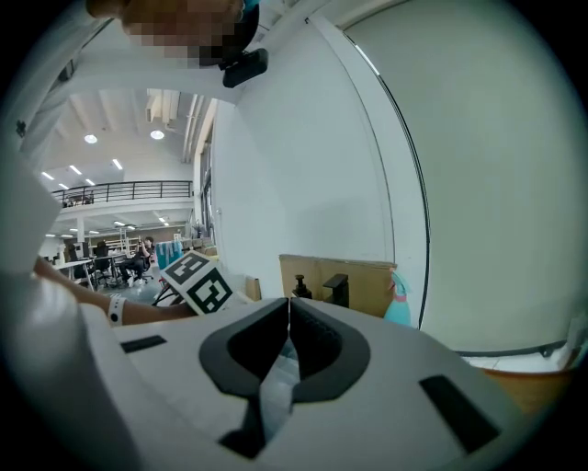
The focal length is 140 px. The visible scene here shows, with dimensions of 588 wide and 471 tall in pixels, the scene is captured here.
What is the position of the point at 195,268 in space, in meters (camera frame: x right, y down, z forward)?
(-0.131, 0.047, 0.159)

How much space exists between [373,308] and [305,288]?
0.275 m

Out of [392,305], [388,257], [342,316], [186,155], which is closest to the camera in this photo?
[342,316]

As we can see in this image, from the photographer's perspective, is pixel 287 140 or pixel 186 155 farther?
pixel 186 155

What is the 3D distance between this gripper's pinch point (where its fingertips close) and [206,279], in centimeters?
11.8

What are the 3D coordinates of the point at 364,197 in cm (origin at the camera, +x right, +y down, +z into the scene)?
(24.4, -12.3, 44.1)

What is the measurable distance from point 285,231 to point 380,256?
493 millimetres

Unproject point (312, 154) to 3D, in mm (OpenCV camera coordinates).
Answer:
(87, -358, 576)

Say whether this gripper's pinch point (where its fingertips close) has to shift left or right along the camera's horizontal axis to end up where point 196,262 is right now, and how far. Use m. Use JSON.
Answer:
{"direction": "left", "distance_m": 0.130}

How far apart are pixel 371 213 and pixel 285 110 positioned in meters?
0.772

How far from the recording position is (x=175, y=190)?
4.514m

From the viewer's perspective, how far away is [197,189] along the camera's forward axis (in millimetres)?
4344

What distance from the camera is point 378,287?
39.5 cm

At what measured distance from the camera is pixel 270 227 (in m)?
0.865

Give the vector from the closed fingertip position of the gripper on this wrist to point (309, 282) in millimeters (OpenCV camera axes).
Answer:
(80, 183, 525)

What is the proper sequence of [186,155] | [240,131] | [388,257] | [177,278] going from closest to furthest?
[177,278] → [388,257] → [240,131] → [186,155]

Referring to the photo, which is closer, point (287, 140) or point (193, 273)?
point (193, 273)

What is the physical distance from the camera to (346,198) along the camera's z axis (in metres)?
0.489

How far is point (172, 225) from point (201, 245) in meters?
3.773

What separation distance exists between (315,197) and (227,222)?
49.94 inches

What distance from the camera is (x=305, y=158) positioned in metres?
0.610

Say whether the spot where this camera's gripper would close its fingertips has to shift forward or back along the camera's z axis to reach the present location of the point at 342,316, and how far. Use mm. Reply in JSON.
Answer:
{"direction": "back", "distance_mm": 30}

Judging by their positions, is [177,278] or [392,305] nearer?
[177,278]

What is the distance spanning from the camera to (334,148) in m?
0.496

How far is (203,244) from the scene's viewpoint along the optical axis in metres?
2.507

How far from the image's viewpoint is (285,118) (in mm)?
676

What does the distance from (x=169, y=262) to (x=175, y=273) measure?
2.302m
